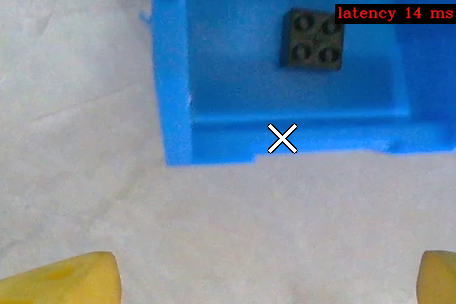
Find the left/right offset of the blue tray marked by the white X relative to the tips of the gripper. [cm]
right: 0.8 cm
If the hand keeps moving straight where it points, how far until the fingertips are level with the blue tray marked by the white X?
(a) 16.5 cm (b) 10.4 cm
(b) 10.4 cm
